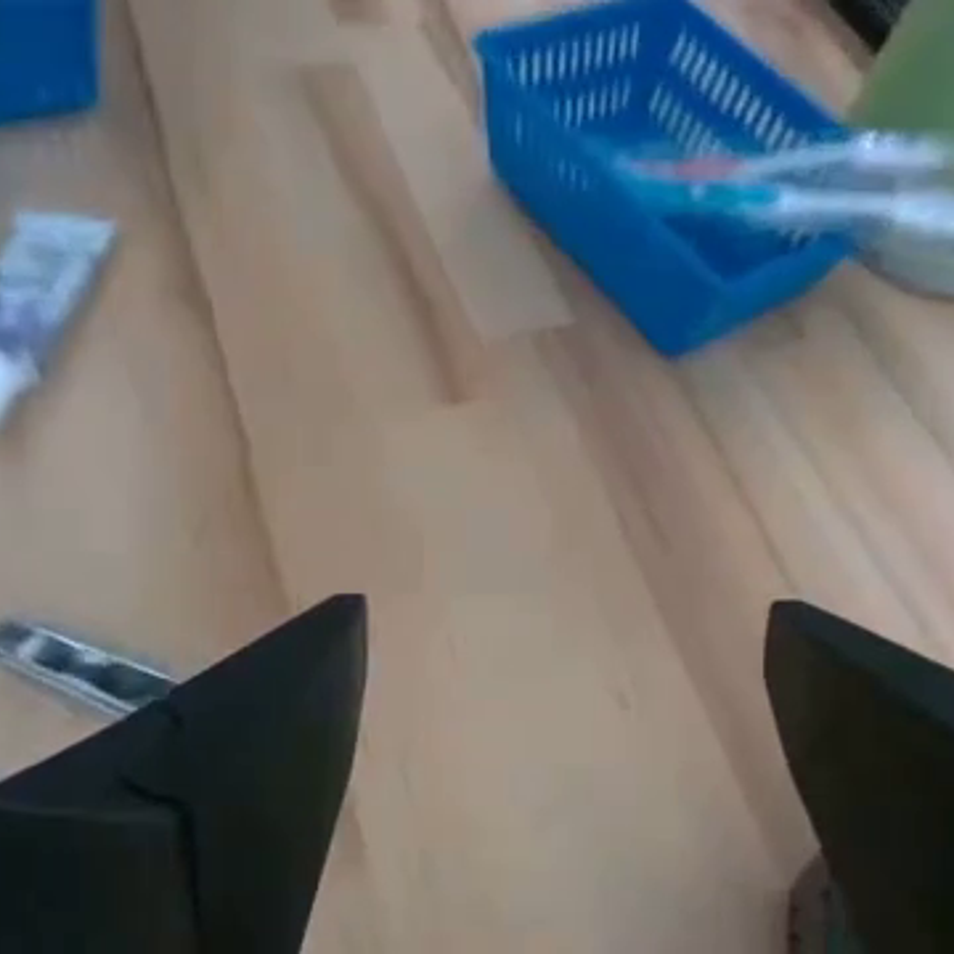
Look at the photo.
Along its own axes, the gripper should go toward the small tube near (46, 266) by 172 millimetres left and 21 millimetres up.
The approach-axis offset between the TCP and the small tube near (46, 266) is 214 millimetres.
